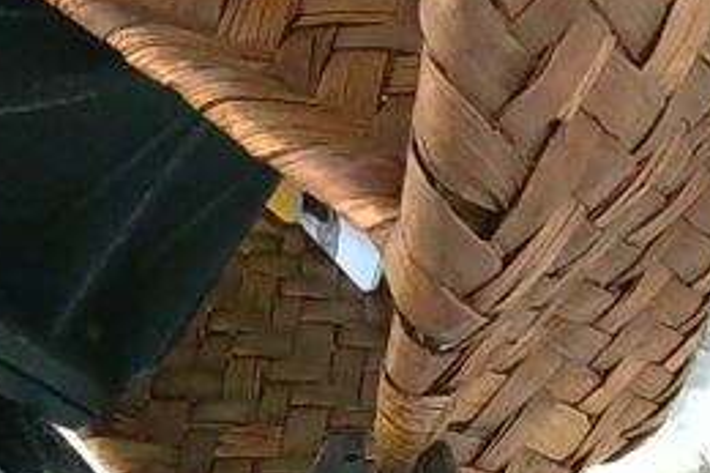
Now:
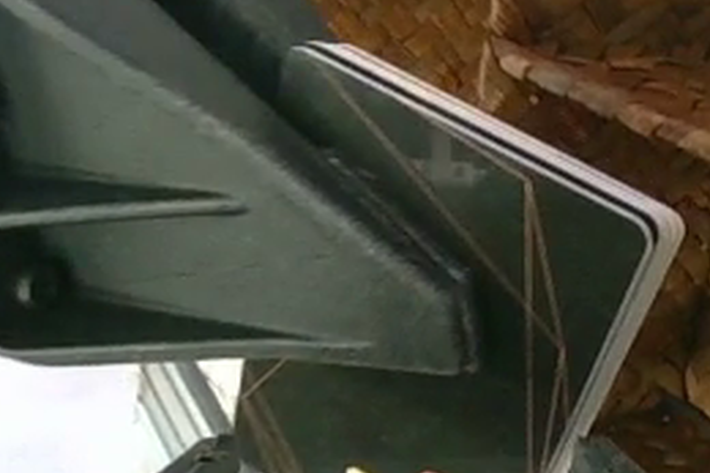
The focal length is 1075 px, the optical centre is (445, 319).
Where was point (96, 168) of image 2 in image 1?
out of view
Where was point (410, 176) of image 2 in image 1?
out of view
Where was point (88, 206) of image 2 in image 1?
out of view
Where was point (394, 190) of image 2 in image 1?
out of view
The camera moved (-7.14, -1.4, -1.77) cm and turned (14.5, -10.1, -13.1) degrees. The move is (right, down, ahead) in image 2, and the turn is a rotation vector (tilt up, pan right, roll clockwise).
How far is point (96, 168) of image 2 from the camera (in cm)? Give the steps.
Same point in image 1: out of view, so can't triangulate
Estimated depth ~ 15.7 cm
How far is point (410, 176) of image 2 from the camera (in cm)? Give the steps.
Same point in image 1: out of view, so can't triangulate
Estimated depth ~ 14.2 cm
